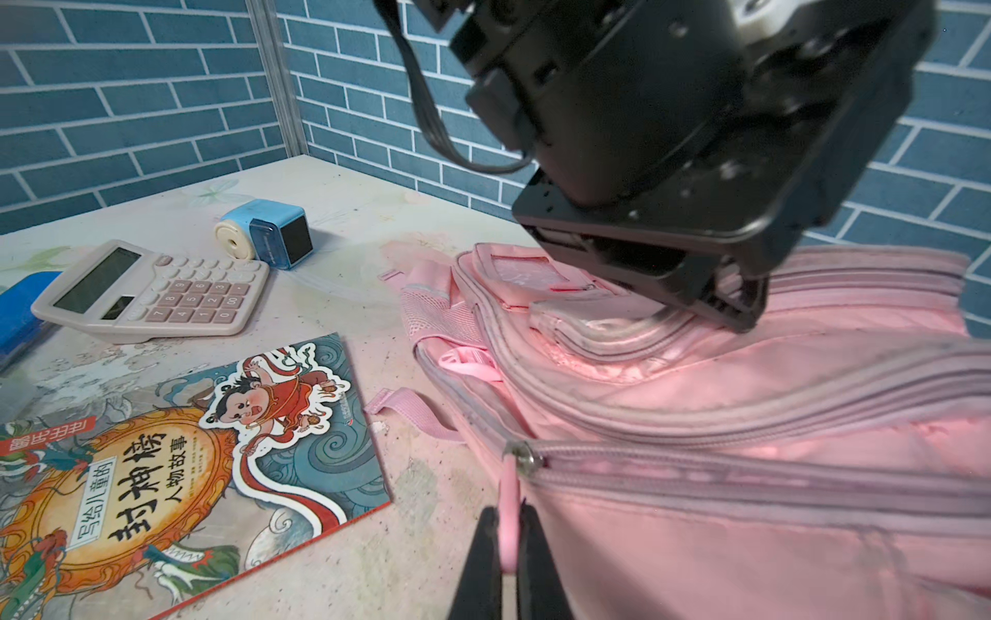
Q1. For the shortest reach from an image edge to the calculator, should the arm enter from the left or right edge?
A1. Left

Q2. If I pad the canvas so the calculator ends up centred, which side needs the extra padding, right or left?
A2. Left

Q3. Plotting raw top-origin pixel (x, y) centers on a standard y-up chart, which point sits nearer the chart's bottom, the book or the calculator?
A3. The calculator

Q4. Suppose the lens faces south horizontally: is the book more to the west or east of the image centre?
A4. East

